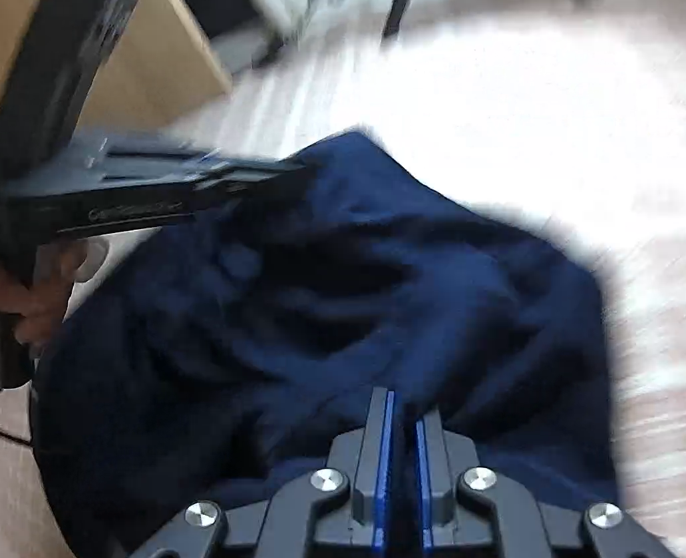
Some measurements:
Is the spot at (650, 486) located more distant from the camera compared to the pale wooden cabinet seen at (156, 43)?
No.
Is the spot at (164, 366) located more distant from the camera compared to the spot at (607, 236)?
No.
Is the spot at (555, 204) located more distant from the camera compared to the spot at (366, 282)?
Yes.
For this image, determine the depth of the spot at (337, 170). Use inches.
Roughly 6.9 inches.
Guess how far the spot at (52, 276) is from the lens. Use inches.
Roughly 5.7 inches.
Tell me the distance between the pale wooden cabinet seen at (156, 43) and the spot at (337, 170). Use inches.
Roughly 17.1 inches.
